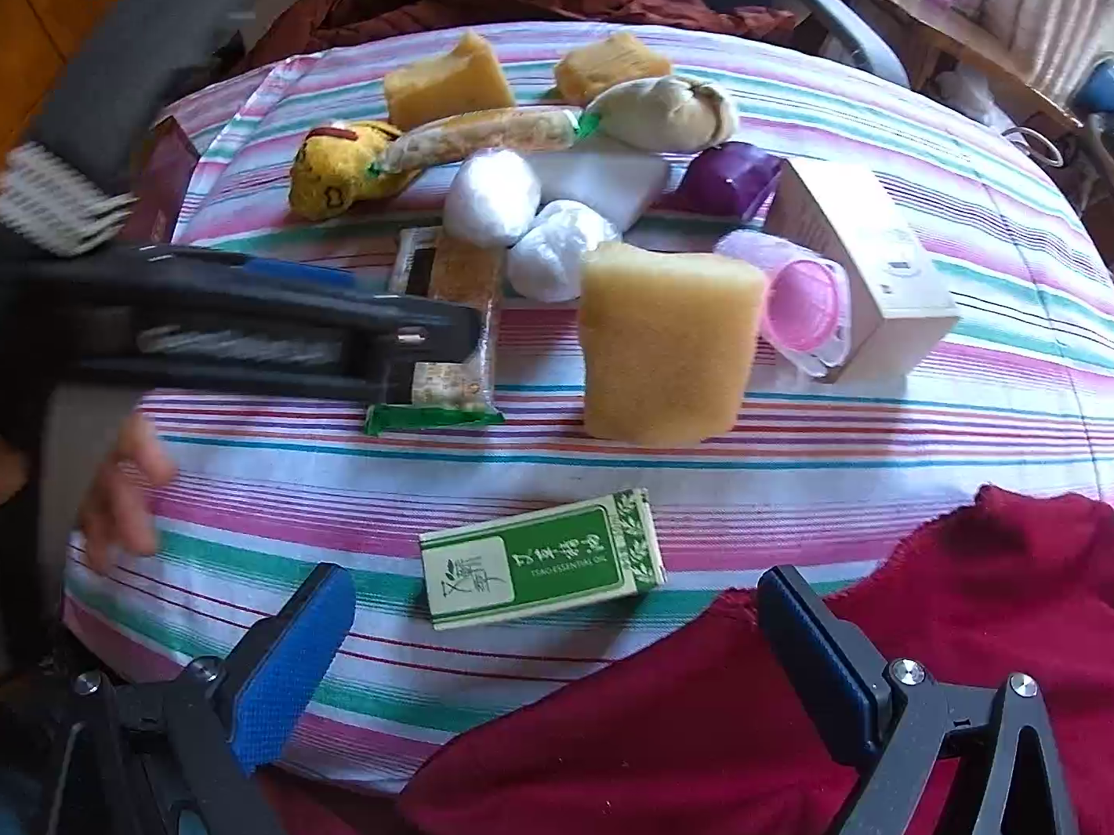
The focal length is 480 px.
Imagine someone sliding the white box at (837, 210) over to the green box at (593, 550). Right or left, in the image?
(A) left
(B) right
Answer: A
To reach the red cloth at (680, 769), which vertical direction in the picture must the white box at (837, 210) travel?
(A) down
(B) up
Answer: A
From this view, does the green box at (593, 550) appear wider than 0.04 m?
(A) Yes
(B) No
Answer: B
